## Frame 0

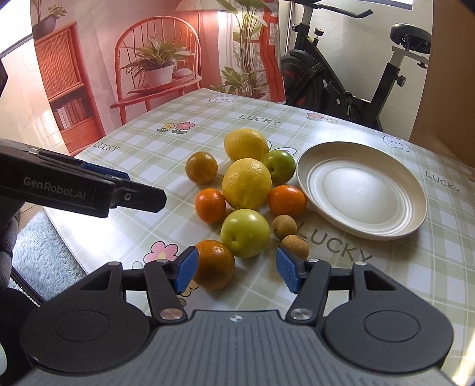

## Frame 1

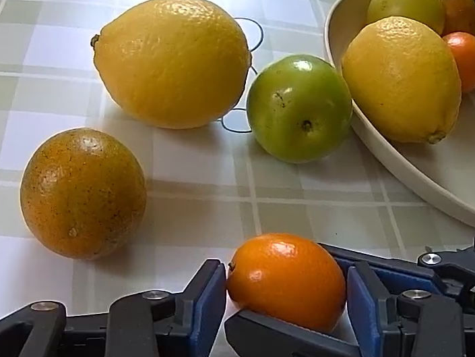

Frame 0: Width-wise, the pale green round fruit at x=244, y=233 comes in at 4.2 cm.
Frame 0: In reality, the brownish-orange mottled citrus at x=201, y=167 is 4.2 cm wide.
